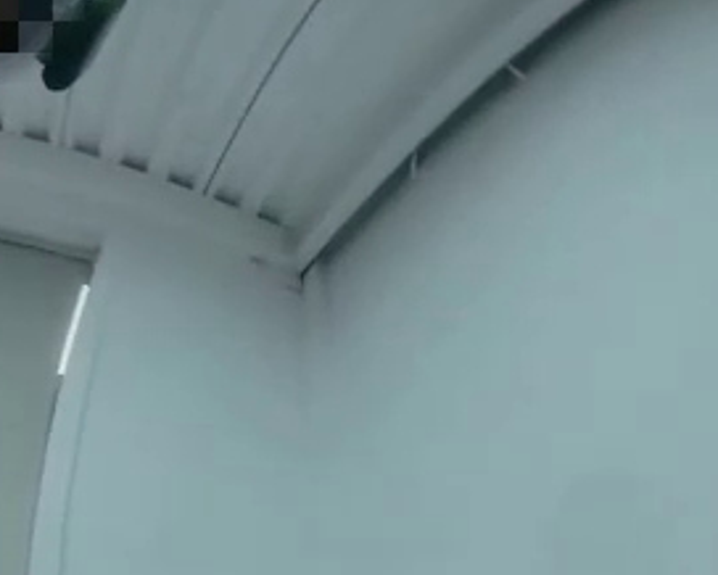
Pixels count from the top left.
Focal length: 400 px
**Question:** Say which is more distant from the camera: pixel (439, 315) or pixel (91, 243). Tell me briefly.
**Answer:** Probably pixel (91, 243).

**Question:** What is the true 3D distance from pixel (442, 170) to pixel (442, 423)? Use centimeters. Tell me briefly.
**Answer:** The distance is about 108.6 cm.

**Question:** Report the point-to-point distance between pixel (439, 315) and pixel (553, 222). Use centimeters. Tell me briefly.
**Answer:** 47.0 cm or so.

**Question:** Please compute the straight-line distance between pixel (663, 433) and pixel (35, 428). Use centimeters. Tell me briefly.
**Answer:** Roughly 195.4 cm in a straight line.

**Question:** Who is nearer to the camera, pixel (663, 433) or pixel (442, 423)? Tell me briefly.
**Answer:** Closer: pixel (663, 433)

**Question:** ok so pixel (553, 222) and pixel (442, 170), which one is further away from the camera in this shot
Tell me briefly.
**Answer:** It would be pixel (442, 170).

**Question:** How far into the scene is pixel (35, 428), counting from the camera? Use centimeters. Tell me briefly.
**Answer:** Roughly 118.2 cm from the viewpoint.

